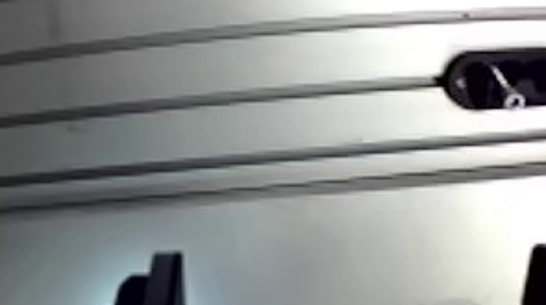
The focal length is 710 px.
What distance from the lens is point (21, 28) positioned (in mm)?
513

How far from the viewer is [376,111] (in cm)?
54.3

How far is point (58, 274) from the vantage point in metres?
0.56

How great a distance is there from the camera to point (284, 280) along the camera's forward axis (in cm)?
57.3

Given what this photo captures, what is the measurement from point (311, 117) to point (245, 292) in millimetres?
154

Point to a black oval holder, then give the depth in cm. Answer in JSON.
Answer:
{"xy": [506, 76], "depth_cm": 51.9}

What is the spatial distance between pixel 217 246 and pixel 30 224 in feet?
0.50

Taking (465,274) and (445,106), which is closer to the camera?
(445,106)

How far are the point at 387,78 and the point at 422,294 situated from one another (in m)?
0.19

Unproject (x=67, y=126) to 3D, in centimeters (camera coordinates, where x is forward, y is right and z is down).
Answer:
(53.9, -16.0, -2.1)

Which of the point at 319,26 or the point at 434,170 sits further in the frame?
the point at 434,170

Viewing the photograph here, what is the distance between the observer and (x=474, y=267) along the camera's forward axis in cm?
57.8

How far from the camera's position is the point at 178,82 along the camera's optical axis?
53.1cm

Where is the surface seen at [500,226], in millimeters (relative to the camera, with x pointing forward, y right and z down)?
(568, 189, 60)

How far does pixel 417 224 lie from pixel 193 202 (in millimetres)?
180

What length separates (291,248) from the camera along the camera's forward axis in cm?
56.5

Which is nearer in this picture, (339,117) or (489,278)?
(339,117)

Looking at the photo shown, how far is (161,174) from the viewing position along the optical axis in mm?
554
